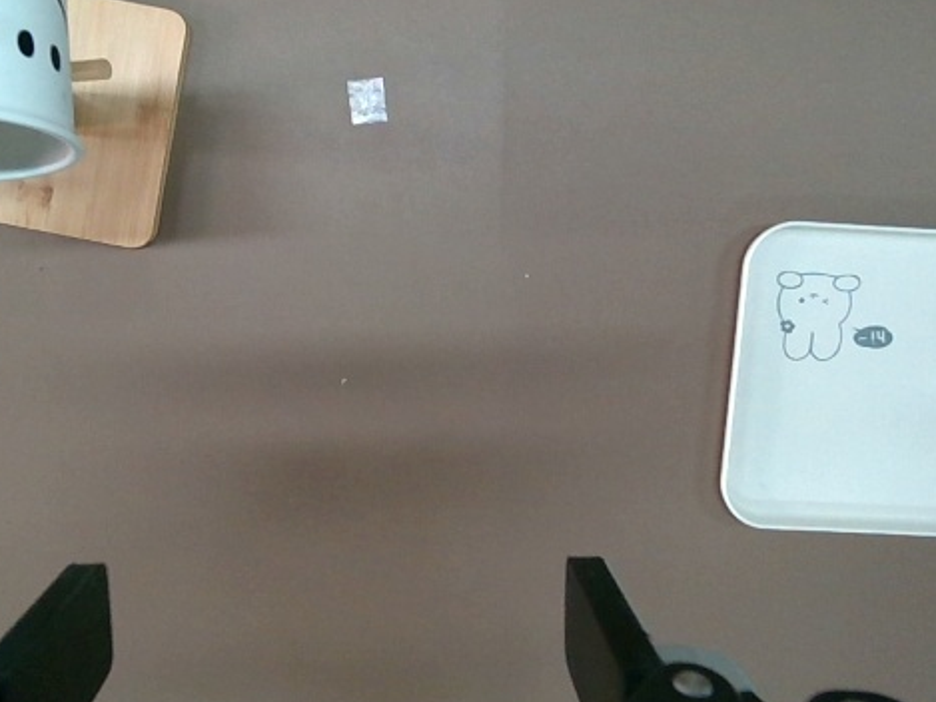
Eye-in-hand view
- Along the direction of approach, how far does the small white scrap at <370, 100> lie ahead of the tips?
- roughly 14.6 in
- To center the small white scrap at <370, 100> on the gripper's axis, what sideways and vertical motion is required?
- left: 0.2 in and up: 6.1 in
